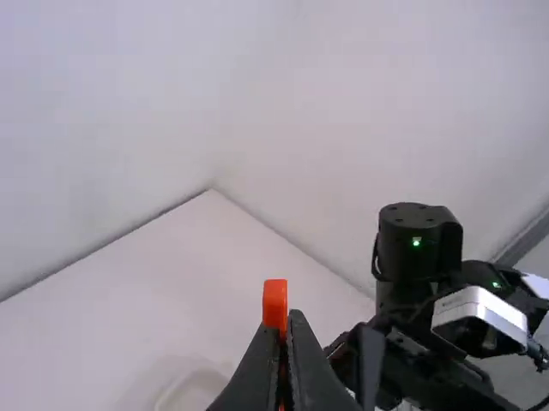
[request] What's the camera depth reading for the spot at (363, 325)?
[reply] ~0.230 m.
[request] What's the camera depth reading for the spot at (283, 18)?
[reply] ~0.810 m.
[request] What's the camera depth reading for the spot at (167, 178)?
[reply] ~0.763 m.
[request] What's the camera depth reading for the spot at (208, 84)?
[reply] ~0.676 m.
[request] What's the camera depth reading for the spot at (238, 329)?
[reply] ~0.659 m.
[request] What's the camera depth reading for the spot at (306, 270)?
[reply] ~0.972 m.
[request] Compute the norm of the vector from the spot at (136, 327) to the spot at (363, 325).
[reply] ~0.451 m.
